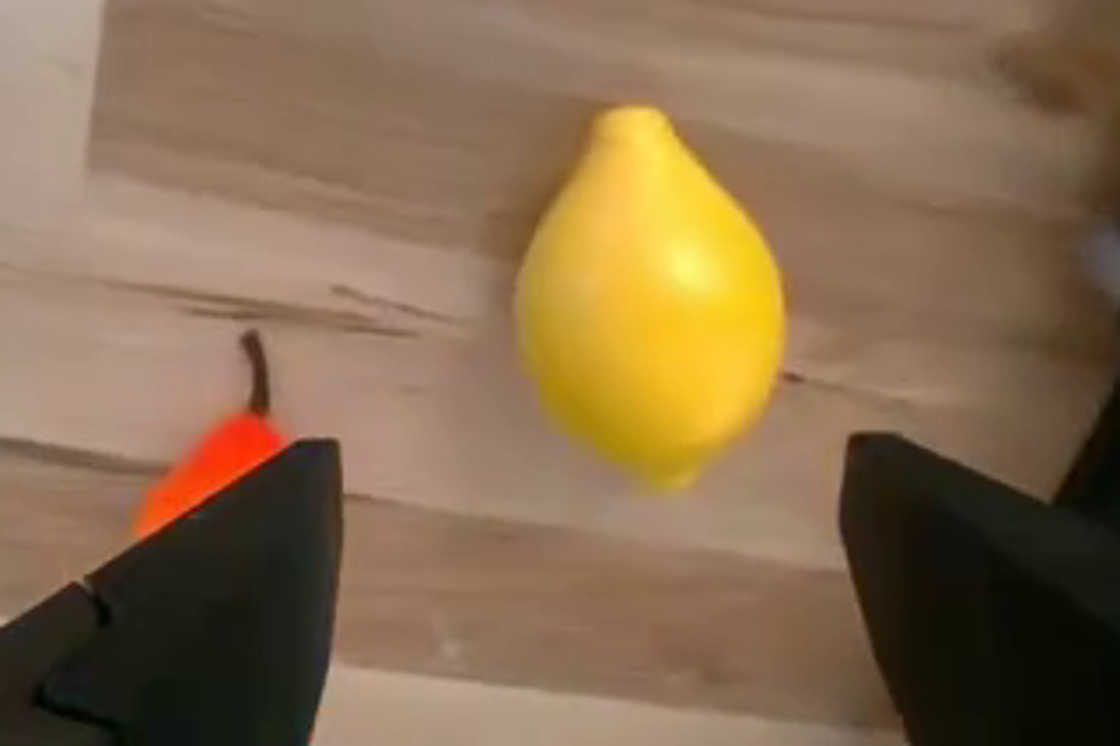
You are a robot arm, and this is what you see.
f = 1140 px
Input: Please work out how wide the lemon at (656, 299) is. Use cm.
Output: 4.4
Input: I'd like the distance from the camera to the lemon at (656, 299). Use cm.
Output: 17.1
